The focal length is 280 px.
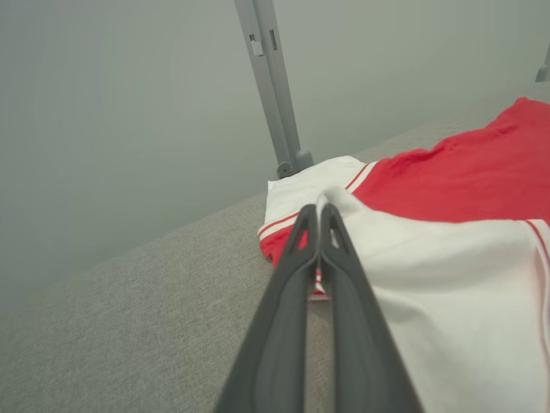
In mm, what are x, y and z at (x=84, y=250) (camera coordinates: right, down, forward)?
(-372, 86, 591)

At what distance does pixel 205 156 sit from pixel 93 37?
0.251 meters

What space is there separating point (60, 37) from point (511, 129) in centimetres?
64.4

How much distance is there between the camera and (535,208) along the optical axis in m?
0.212

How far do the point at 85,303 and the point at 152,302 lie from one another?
0.067m

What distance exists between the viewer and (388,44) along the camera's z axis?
603 millimetres

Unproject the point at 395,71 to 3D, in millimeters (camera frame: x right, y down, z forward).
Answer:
(294, -332, 644)

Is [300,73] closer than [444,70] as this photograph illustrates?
Yes

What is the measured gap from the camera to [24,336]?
0.803 feet

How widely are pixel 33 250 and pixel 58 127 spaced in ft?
0.805

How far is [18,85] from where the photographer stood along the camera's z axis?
43.2 centimetres

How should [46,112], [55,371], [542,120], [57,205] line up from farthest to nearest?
[57,205]
[46,112]
[542,120]
[55,371]

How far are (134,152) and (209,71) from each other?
0.656ft

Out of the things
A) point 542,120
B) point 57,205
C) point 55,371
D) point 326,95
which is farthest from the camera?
point 326,95

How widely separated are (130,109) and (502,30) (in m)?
0.964

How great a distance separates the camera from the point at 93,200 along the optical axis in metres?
0.551

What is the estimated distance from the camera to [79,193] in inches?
21.16

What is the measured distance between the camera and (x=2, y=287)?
569mm

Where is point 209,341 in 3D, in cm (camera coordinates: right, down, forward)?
(-4.4, 9.1, 19.7)

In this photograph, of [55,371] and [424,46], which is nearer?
[55,371]

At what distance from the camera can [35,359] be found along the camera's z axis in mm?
221

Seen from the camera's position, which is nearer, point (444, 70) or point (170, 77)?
point (170, 77)

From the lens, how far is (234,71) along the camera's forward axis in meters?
0.523
